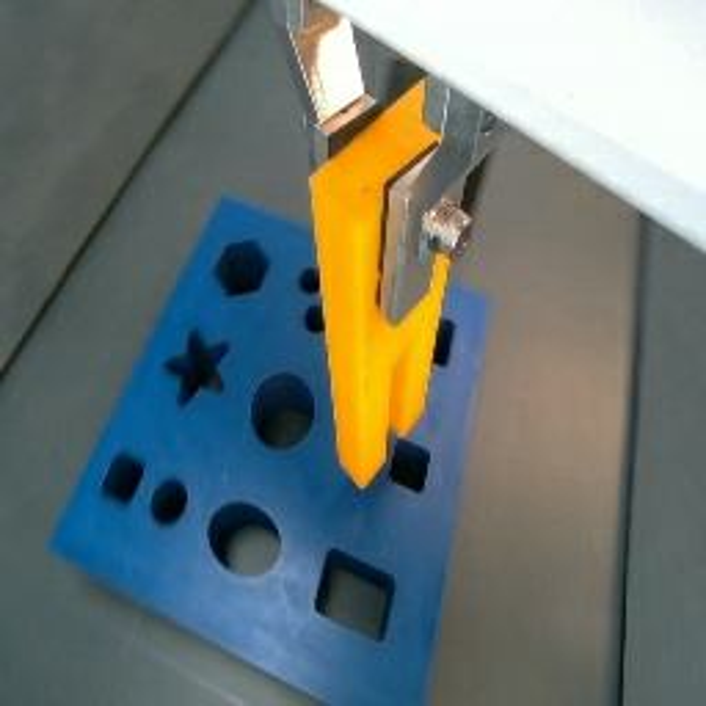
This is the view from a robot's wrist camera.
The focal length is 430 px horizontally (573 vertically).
> What's farther from the viewpoint: the point at [646, 417] or the point at [230, 70]?
The point at [230, 70]
> Compared with the point at [624, 147], is the point at [321, 321] closer to the camera? Yes or no?
No
> Estimate how far the point at [624, 147] lies from the point at [147, 89] in the physical scene. [cm]
48.5 cm
> For this image, determine the depth of the point at [147, 89]. [cm]
44.0 cm
> Camera-to-point at [506, 619] range in cm?
29.3 cm
